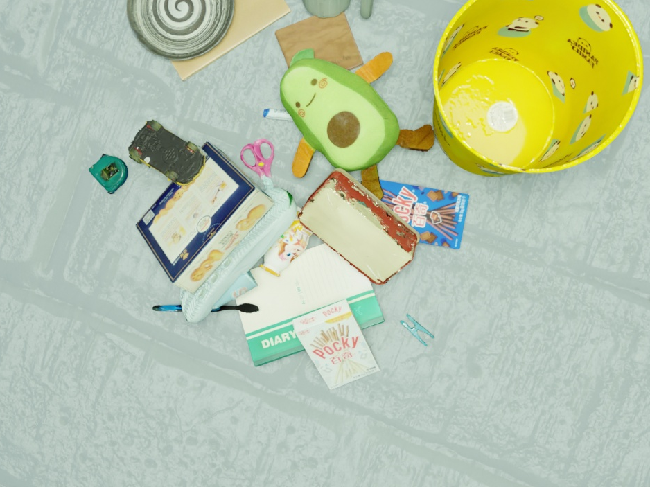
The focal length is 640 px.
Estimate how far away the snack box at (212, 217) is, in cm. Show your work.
Edge pixels: (241, 171), (158, 261)
Physical span ≈ 18.4 cm
Apparent span = √((241 − 158)² + (261 − 171)²) = 122 px
Distance = focal length × physical span ÷ apparent span = 640 × 18.4 ÷ 122 = 96.5 cm
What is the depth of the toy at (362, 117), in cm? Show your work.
Edge pixels: (297, 128), (432, 128)
Physical span ≈ 19.9 cm
Apparent span = 432 − 297 = 135 px
Distance = focal length × physical span ÷ apparent span = 640 × 19.9 ÷ 135 = 94.3 cm
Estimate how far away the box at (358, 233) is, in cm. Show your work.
Edge pixels: (315, 189), (405, 266)
Physical span ≈ 17.1 cm
Apparent span = √((405 − 315)² + (266 − 189)²) = 118 px
Distance = focal length × physical span ÷ apparent span = 640 × 17.1 ÷ 118 = 92.7 cm
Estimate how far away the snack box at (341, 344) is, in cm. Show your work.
Edge pixels: (317, 309), (351, 382)
Physical span ≈ 11.8 cm
Apparent span = √((351 − 317)² + (382 − 309)²) = 81 px
Distance = focal length × physical span ÷ apparent span = 640 × 11.8 ÷ 81 = 93.2 cm
